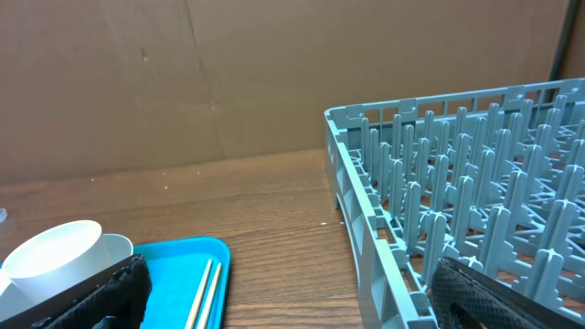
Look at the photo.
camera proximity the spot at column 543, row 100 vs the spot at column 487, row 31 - The spot at column 543, row 100.
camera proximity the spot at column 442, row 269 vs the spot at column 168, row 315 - The spot at column 442, row 269.
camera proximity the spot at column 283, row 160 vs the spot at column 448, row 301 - The spot at column 448, row 301.
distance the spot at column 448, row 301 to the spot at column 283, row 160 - 0.519 m.
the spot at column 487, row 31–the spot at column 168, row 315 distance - 0.669 m.
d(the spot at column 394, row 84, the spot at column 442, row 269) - 0.542 m.
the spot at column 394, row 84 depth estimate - 0.574 m.
